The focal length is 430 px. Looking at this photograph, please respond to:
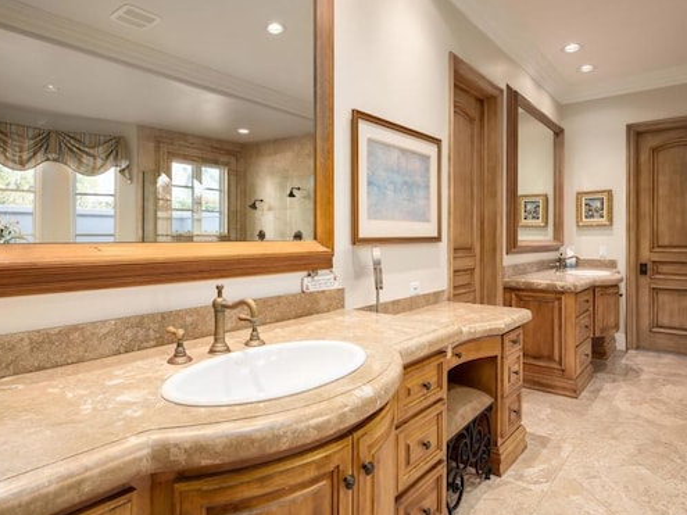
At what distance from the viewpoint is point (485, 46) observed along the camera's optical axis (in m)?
3.30

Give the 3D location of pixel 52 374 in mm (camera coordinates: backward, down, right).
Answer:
(-1088, 295, -739)

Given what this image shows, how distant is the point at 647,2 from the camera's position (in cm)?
315

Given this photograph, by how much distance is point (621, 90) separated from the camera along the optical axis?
4.72m

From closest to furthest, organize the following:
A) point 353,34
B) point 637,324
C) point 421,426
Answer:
point 421,426 → point 353,34 → point 637,324

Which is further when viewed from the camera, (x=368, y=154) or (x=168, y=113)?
(x=368, y=154)

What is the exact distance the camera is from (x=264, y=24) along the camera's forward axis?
5.51ft

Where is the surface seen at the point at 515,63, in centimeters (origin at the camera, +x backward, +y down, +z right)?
(-382, -176, 156)

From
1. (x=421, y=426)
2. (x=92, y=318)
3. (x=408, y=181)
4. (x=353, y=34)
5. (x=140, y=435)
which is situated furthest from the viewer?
(x=408, y=181)

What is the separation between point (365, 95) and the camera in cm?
216

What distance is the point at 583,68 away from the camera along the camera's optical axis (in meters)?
4.38

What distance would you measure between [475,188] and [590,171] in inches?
92.8

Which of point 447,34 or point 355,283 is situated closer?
point 355,283

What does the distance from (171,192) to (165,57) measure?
17.1 inches

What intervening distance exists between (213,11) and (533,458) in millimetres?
2759

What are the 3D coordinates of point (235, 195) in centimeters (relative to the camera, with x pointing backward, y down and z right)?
(-160, -24, -41)

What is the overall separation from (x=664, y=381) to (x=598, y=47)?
3.07 metres

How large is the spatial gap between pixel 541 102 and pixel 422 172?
272 cm

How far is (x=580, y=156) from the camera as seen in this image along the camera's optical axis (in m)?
4.99

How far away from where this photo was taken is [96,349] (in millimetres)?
1221

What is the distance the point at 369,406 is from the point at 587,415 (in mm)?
2833

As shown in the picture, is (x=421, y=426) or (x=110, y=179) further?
(x=421, y=426)

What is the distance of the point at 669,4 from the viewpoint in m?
3.18
